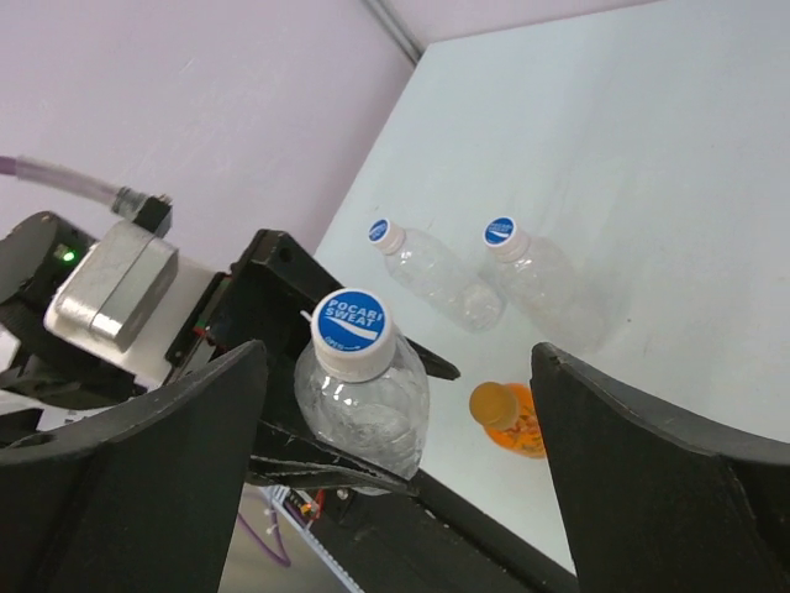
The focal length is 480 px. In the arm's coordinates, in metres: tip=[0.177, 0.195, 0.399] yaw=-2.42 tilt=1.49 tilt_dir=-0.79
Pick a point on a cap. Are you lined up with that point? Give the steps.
Cap: pixel (352, 328)
Going straight down, the gripper lands at: (674, 515)
Gap right in the image: about -0.020 m
Gap up in the image: about 0.016 m
Image right, in the arm's axes = (cos(yaw), sin(yaw)) = (cos(-2.42), sin(-2.42)) = (-0.751, -0.661)
Image up, in the arm's axes = (-sin(yaw), cos(yaw)) = (0.661, -0.751)
Move = gap right * image right + gap up * image up = -0.020 * (-0.751, -0.661) + 0.016 * (0.661, -0.751) = (0.026, 0.001) m
Goal = tip + move = (0.177, 0.195) + (0.026, 0.001) = (0.203, 0.196) m
Distance to move = sqrt(0.026^2 + 0.001^2) = 0.026 m
Lined up (within 0.02 m)? 0.026 >= 0.02, so no
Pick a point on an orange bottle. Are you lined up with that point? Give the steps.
Orange bottle: pixel (503, 408)
Going straight down, the gripper lands at: (674, 515)
Gap right in the image: about -0.090 m
Gap up in the image: about 0.082 m
Image right, in the arm's axes = (cos(yaw), sin(yaw)) = (cos(-2.42), sin(-2.42)) = (-0.751, -0.661)
Image up, in the arm's axes = (-sin(yaw), cos(yaw)) = (0.661, -0.751)
Move = gap right * image right + gap up * image up = -0.090 * (-0.751, -0.661) + 0.082 * (0.661, -0.751) = (0.122, -0.002) m
Goal = tip + move = (0.177, 0.195) + (0.122, -0.002) = (0.299, 0.193) m
Distance to move = sqrt(0.122^2 + (-0.002)^2) = 0.122 m
Lined up (within 0.02 m)? 0.122 >= 0.02, so no
